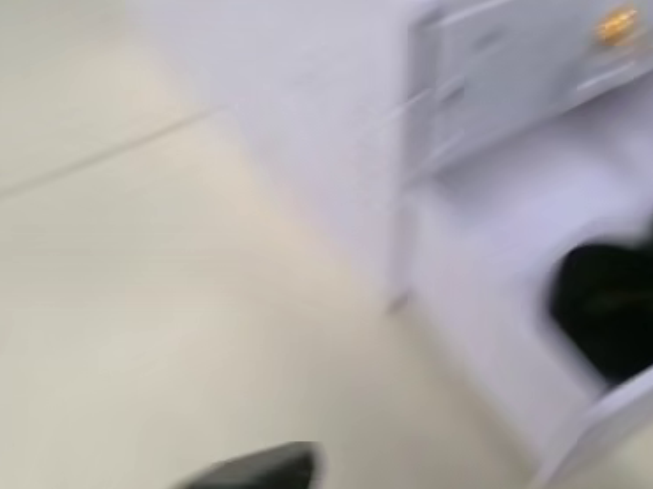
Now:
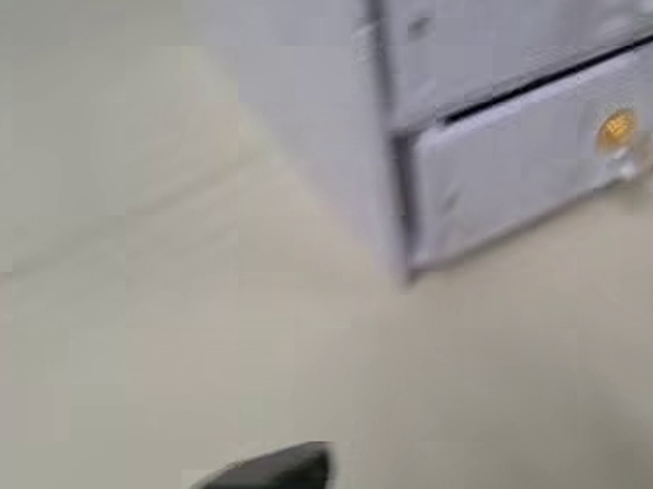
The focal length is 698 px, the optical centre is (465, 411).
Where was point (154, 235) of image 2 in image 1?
[99, 181]
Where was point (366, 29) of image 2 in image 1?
moved
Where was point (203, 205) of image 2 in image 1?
[148, 155]
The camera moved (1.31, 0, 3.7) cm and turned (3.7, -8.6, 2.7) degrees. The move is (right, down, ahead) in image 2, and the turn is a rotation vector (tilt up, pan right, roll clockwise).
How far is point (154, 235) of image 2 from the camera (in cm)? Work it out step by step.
In image 1: (99, 181)
Lens distortion: small
Without the rotation = (99, 181) rotated by (-3.7, 8.6, -2.7) degrees = (220, 256)
Disparity in x = 220 − 154 = 66 px
Pixels from centre = 220 − 465 = -245 px
Depth = (focal length × move right − pixels from centre × move ahead) ÷ disparity = (698 × 1.31 − (-245) × 3.7) ÷ 66 = (914.38 − (-906.5)) ÷ 66 = 1820.88 ÷ 66 = 27.6 cm
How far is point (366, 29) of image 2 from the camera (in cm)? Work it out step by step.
In image 1: it moved, so can't triangulate
Estimated depth ≈ 17.7 cm
